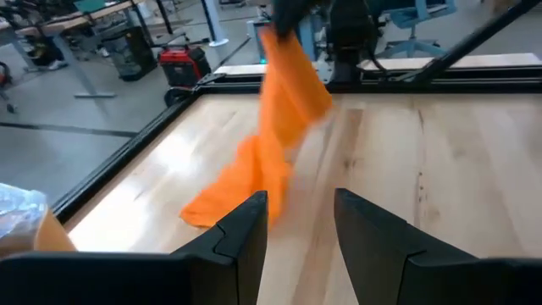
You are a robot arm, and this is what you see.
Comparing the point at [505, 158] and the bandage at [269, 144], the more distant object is the point at [505, 158].
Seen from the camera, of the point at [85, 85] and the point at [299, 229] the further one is the point at [85, 85].
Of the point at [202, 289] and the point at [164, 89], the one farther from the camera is the point at [164, 89].
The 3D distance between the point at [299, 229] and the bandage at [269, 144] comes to 11.4 centimeters.
